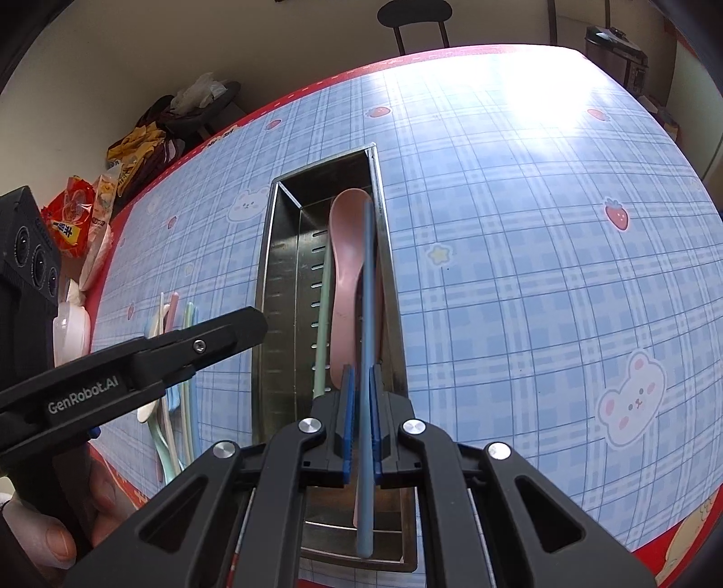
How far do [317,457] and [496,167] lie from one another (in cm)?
24.1

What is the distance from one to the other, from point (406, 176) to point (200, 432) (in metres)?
0.305

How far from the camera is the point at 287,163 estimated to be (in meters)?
0.297

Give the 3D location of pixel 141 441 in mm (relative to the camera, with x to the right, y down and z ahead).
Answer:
(-285, 184, 244)

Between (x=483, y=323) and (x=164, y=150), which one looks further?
(x=164, y=150)

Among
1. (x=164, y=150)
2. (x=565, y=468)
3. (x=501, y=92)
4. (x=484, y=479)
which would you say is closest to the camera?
(x=484, y=479)

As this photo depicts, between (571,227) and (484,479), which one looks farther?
(571,227)

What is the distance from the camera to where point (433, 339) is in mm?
173

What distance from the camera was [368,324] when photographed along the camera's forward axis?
0.142m

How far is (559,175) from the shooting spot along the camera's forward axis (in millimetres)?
174

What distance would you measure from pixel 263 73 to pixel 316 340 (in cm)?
121.3

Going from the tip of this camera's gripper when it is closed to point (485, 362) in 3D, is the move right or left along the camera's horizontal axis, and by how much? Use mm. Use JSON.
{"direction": "right", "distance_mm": 76}

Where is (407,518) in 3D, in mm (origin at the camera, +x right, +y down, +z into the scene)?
(24, 107, 104)

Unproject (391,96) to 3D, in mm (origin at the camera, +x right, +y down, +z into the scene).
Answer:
(40, -259, 283)

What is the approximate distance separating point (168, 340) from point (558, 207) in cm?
25.6

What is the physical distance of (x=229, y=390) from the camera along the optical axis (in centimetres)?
21.7

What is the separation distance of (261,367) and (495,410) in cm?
14.8

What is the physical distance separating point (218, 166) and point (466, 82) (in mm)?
388

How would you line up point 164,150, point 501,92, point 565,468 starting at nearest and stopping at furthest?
1. point 565,468
2. point 501,92
3. point 164,150

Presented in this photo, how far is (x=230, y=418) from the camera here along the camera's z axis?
20.7 cm

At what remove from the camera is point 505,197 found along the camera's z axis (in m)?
0.186

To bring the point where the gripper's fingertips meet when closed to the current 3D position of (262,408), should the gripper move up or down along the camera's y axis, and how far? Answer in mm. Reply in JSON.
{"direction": "down", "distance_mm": 31}

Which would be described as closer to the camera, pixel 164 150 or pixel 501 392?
pixel 501 392

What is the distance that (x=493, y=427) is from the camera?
0.461ft

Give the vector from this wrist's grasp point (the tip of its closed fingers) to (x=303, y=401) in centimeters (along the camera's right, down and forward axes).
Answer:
(-4.2, 3.6, 5.9)

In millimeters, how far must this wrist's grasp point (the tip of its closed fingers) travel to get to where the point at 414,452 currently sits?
59

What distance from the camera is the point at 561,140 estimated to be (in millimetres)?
182
